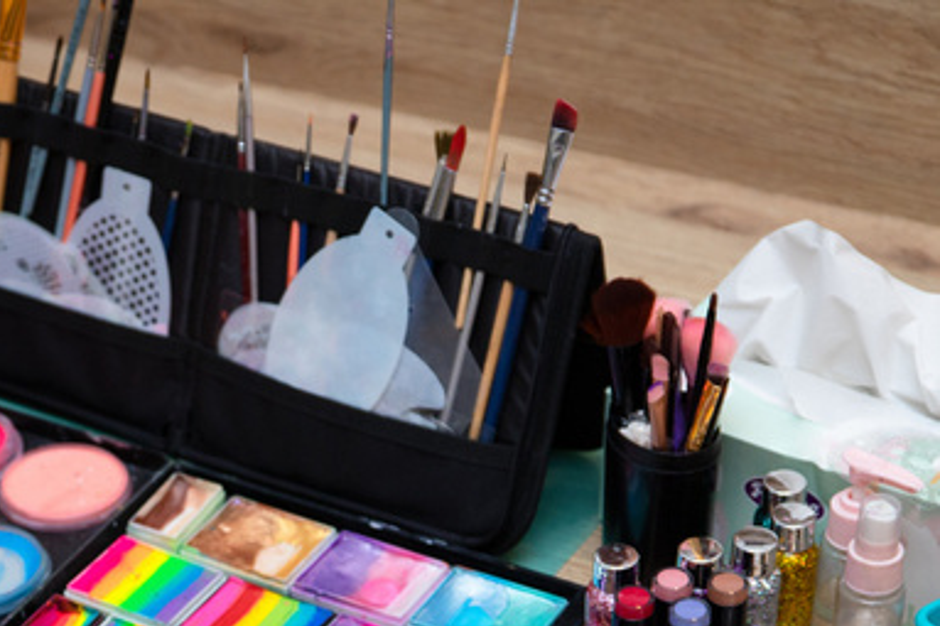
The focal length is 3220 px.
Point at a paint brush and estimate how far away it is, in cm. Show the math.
Location: (533, 244)
Edges: (487, 440), (565, 101)
Apparent span = √((565 - 487)² + (440 - 101)²) = 348 px
Actual span ≈ 14.8 cm
Distance = focal length · actual span / apparent span = 3220 · 14.8 / 348 = 136.9 cm
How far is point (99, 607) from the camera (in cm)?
146.8
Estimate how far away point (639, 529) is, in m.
1.415
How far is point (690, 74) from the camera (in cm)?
173.2
